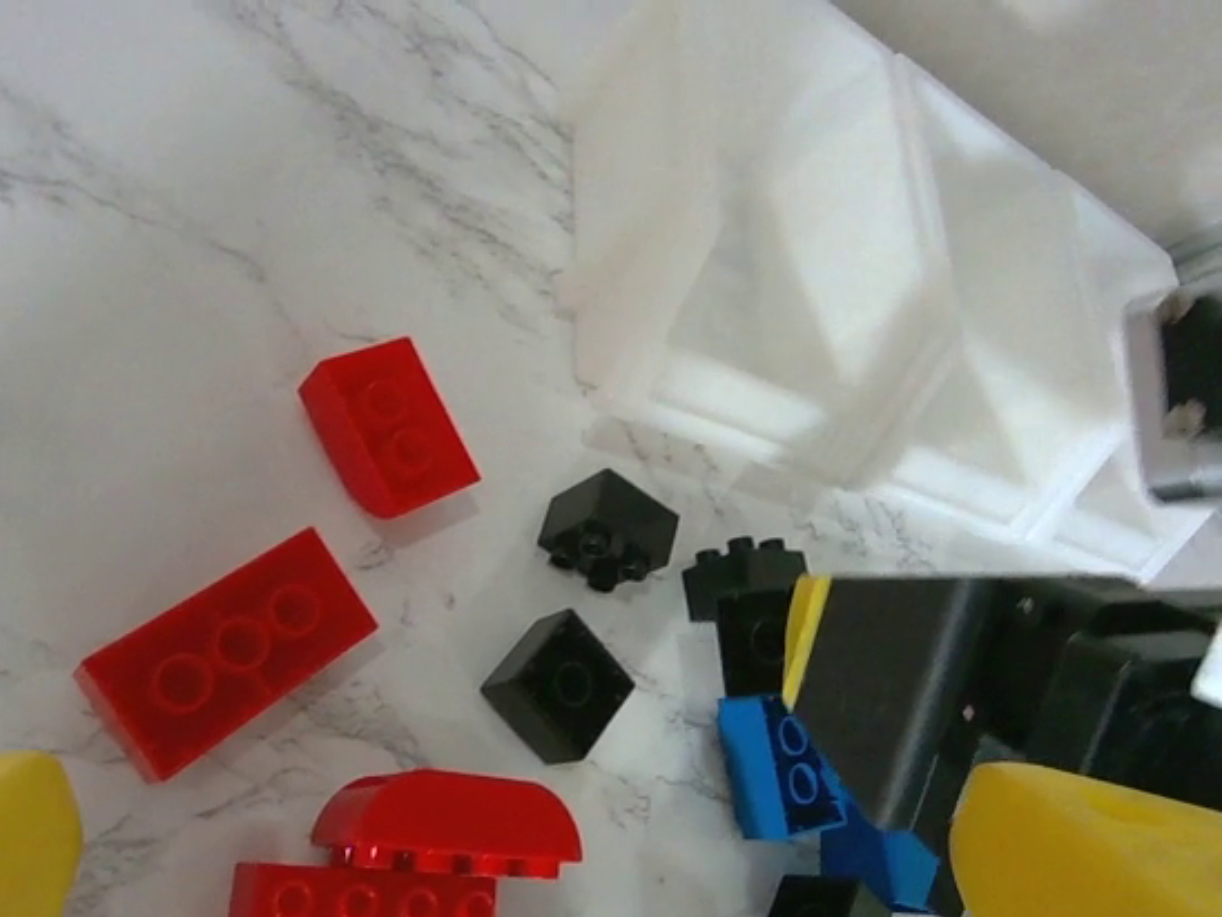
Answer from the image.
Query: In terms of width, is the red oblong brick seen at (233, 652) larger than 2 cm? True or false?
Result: true
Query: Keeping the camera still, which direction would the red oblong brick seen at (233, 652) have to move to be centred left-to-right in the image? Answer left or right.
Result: right
